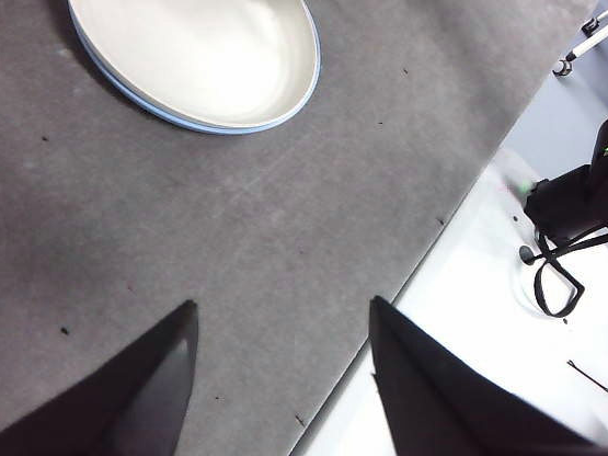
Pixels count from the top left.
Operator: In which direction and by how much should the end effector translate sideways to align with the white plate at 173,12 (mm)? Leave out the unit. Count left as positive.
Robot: 90
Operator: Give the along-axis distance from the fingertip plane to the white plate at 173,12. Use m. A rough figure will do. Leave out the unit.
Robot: 0.32
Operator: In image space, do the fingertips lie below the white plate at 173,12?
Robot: yes
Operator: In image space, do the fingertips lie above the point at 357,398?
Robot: yes
